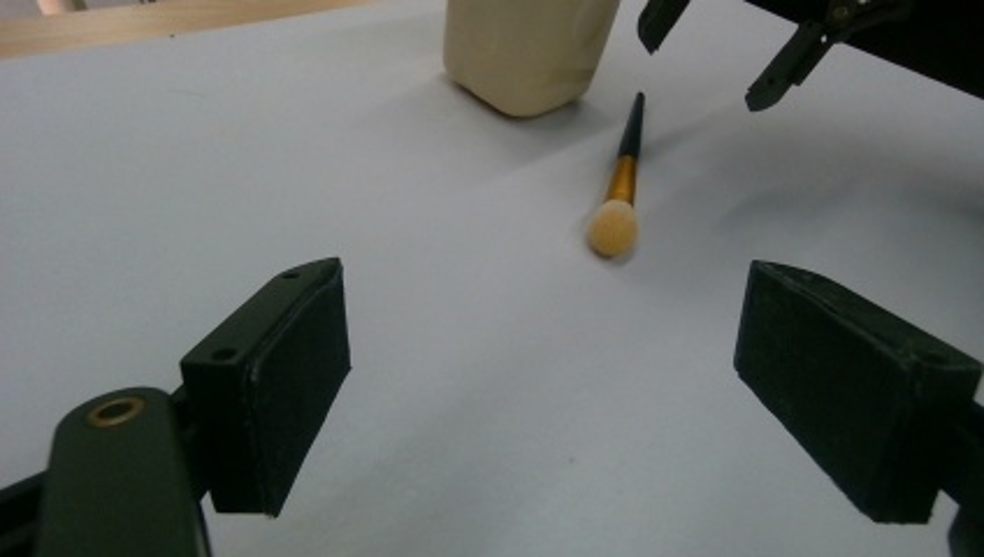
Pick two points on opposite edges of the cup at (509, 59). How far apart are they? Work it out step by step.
True size: about 9.8 cm
Edge pixels: (444, 59), (599, 59)
Apparent size = 599 - 444 = 155 px
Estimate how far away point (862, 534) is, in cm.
17.1
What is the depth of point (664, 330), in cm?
21.9
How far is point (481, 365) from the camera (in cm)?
18.8
